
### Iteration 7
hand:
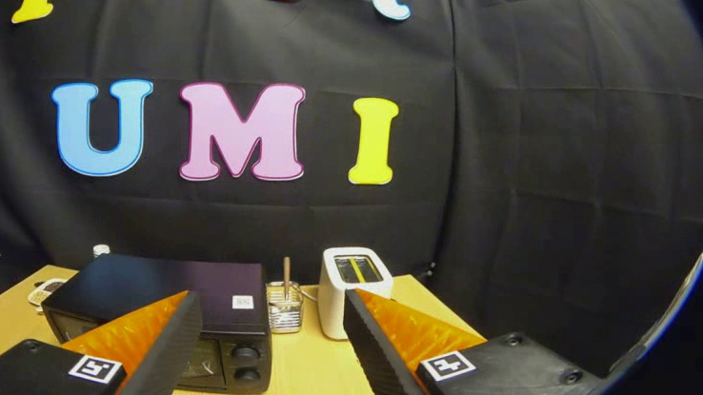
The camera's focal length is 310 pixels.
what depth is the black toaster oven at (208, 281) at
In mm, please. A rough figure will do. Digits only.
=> 414

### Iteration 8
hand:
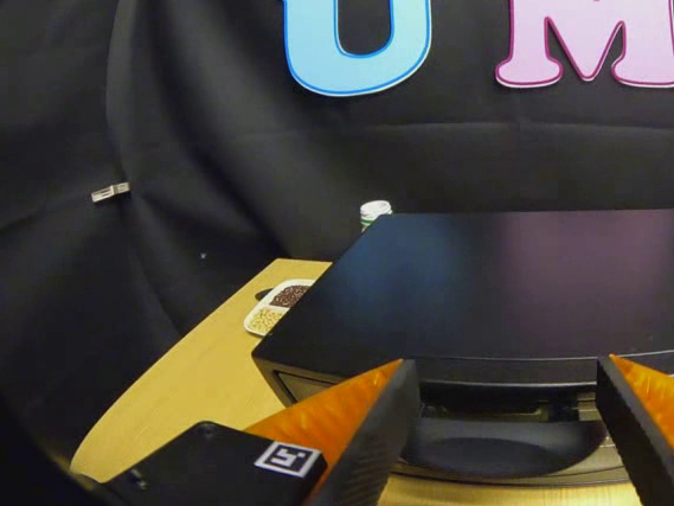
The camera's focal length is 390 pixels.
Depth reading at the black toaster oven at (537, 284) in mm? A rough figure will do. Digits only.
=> 203

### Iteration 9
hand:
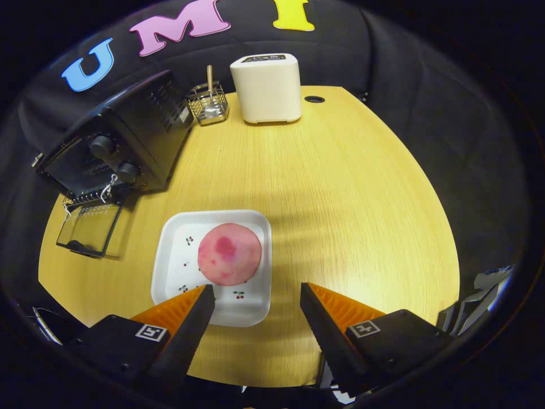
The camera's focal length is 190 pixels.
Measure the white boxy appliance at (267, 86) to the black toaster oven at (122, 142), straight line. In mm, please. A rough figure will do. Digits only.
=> 258
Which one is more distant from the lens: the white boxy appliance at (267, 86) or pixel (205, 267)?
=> white boxy appliance at (267, 86)
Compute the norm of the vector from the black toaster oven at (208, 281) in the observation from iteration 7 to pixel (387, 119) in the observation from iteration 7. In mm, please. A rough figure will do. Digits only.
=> 762
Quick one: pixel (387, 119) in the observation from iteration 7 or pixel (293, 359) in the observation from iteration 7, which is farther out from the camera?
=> pixel (387, 119) in the observation from iteration 7
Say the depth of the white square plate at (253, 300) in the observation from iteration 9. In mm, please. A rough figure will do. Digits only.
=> 180
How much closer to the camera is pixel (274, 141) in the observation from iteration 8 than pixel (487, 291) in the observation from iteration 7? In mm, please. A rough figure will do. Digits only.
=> 289
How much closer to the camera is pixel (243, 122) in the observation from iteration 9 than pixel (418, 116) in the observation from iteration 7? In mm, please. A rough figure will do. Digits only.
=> 629
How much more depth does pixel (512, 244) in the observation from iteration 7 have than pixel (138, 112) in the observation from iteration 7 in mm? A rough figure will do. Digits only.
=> 297
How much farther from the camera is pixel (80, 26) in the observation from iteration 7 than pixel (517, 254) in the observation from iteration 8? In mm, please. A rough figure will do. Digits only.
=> 269
